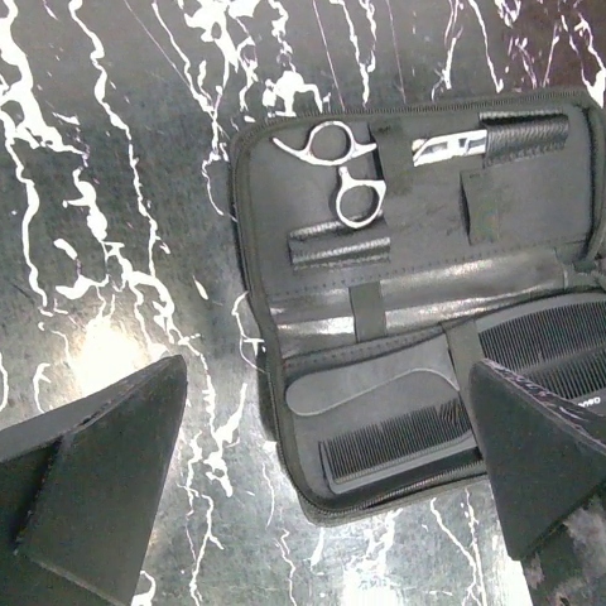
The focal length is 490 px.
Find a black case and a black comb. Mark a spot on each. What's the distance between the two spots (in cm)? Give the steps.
Black case: pixel (505, 227), depth ≈ 28.8 cm
Black comb: pixel (422, 442), depth ≈ 26.4 cm
Offset in the image plane ≈ 13.1 cm
Depth offset = 28.8 - 26.4 = 2.4 cm
Total distance = sqrt(offset in the image plane^2 + depth offset^2) = sqrt(13.1^2 + 2.4^2) = 13.3 cm
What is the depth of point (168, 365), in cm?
13.5
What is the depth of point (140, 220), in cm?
25.2
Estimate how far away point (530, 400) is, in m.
0.108
